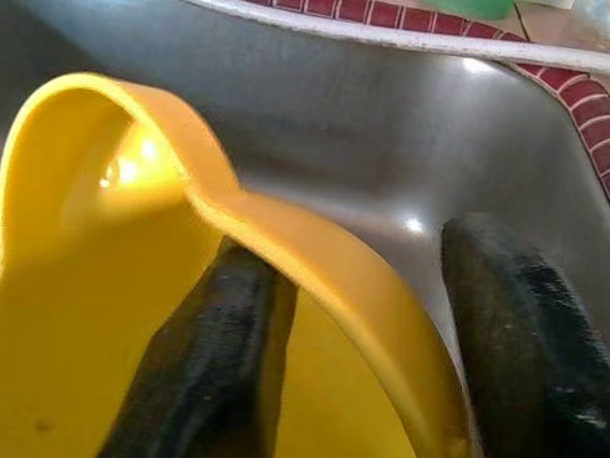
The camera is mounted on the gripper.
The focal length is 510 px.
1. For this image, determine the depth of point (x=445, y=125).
From the look of it, point (x=445, y=125) is 28.4 cm from the camera.
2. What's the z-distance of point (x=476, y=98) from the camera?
The camera sees point (x=476, y=98) at a depth of 26.6 cm.
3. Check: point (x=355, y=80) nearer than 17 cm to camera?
no
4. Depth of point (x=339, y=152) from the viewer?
From the look of it, point (x=339, y=152) is 32.2 cm from the camera.
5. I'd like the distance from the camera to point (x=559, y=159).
From the look of it, point (x=559, y=159) is 22.0 cm from the camera.
